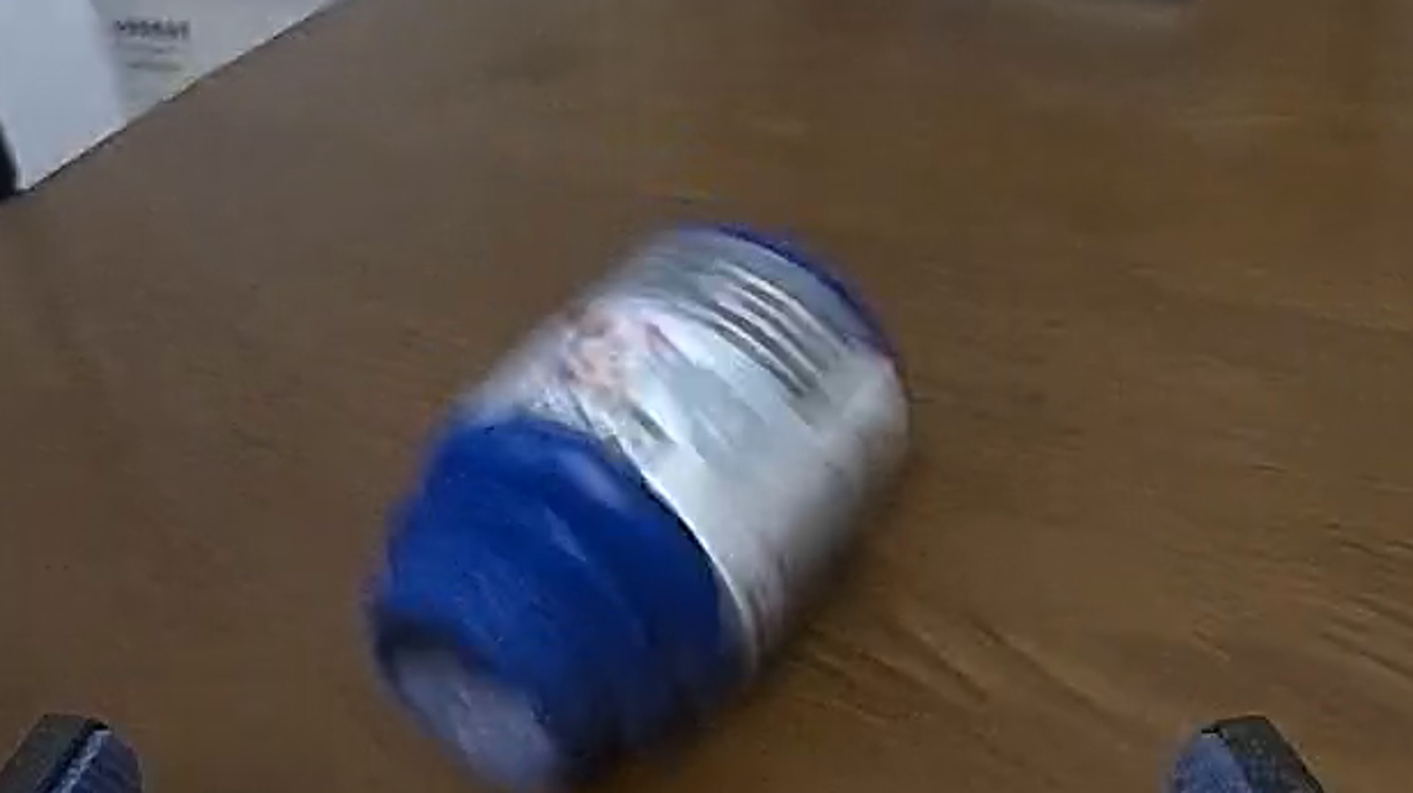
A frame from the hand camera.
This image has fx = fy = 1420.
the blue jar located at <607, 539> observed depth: 0.209 meters.
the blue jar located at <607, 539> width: 0.064 meters.
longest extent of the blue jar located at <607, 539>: 0.105 meters.
